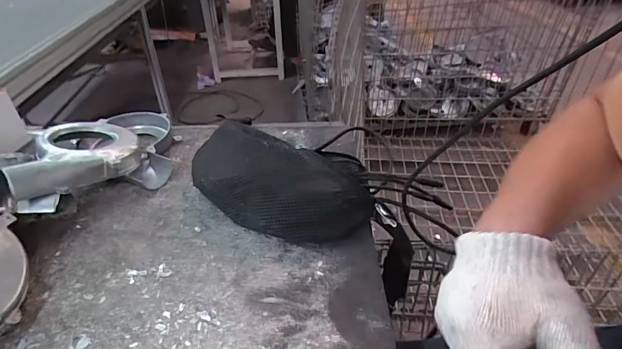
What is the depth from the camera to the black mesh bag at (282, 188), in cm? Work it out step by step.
Opposite edges: (195, 154), (367, 221)
True size parallel to the image plane: about 24.7 cm
Apparent size = sqrt((367 - 195)^2 + (221 - 154)^2) = 185 px
Focal length: about 380 px
Depth = focal length * true size / apparent size = 380 * 24.7 / 185 = 50.7 cm
